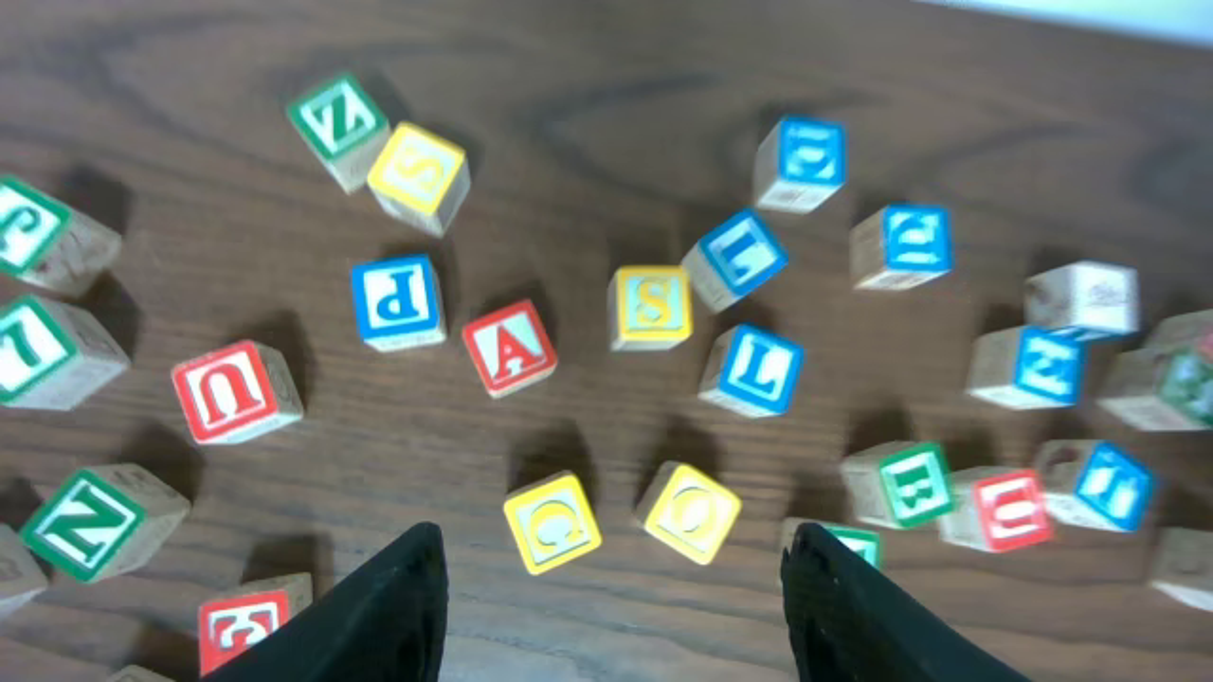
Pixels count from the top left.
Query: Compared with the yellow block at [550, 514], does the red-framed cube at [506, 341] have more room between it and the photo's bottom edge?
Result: yes
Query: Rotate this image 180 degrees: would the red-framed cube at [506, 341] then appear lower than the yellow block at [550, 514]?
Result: yes
